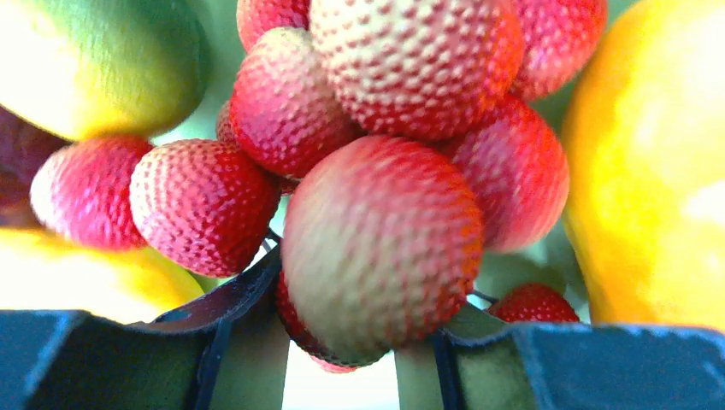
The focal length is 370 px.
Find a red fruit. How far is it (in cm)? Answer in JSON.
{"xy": [204, 196], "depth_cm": 9.3}
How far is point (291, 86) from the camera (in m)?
0.084
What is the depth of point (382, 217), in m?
0.069
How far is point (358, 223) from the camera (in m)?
0.070
